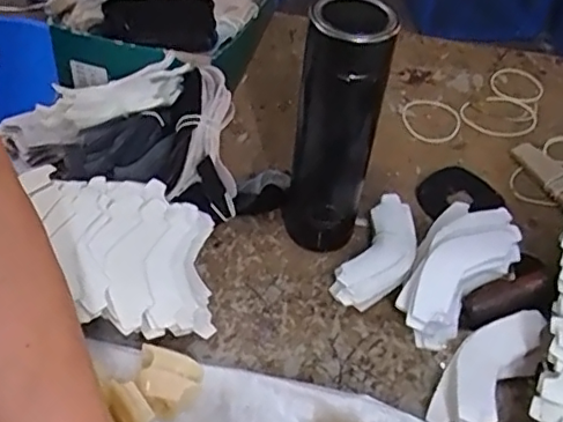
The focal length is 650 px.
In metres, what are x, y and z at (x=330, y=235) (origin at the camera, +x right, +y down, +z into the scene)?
(0.043, 0.021, 0.566)

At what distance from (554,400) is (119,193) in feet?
1.235

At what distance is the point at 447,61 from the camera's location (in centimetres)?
80.3

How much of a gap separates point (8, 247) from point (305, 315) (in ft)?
0.903

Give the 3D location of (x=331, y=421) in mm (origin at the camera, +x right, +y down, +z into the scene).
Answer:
(35, 150, 462)

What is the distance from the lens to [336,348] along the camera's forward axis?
1.717ft

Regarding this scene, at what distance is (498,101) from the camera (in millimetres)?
753

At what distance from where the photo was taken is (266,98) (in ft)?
2.408

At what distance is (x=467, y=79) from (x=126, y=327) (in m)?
0.508

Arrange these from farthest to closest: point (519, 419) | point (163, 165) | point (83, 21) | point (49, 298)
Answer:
point (83, 21) > point (163, 165) > point (519, 419) > point (49, 298)

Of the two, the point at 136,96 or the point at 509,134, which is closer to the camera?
the point at 136,96

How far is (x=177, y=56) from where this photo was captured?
2.057ft

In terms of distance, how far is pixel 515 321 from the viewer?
0.518m

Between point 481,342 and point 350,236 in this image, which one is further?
point 350,236

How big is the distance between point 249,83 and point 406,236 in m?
0.305

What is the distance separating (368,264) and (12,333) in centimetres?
30.9

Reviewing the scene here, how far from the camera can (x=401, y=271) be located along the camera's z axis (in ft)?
1.783

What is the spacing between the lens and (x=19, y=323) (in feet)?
1.062

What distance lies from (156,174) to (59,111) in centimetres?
11.3

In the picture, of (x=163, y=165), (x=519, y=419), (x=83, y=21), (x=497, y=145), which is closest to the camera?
(x=519, y=419)

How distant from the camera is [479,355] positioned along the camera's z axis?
49.9 centimetres

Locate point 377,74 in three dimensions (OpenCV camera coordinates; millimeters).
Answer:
(71, -100, 473)

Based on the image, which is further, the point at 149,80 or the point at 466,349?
the point at 149,80
